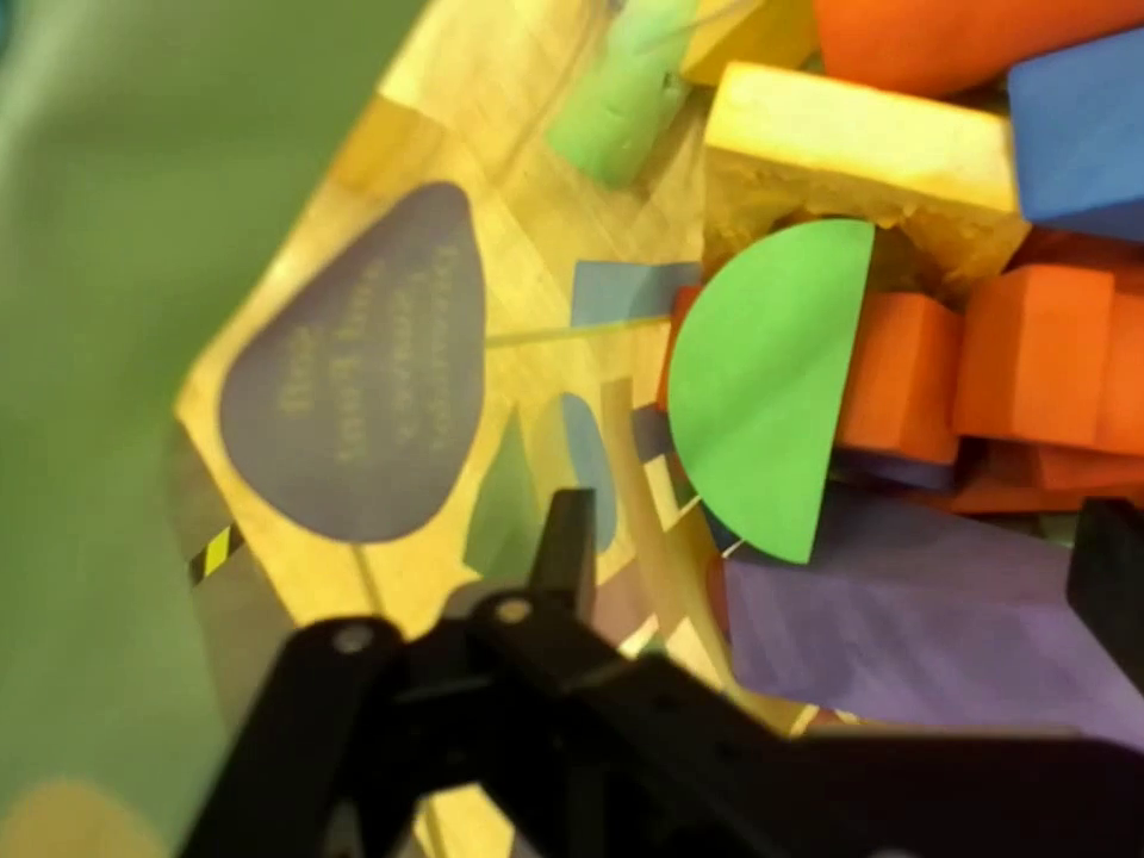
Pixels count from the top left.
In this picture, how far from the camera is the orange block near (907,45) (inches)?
It's 7.5 in away.

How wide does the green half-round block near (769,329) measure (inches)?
Just about 1.6 in.

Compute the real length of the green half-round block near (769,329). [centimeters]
Roughly 7.0 cm at its longest.

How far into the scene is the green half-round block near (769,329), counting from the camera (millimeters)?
Depth: 202 mm.

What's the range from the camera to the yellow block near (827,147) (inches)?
Close to 7.6 in.

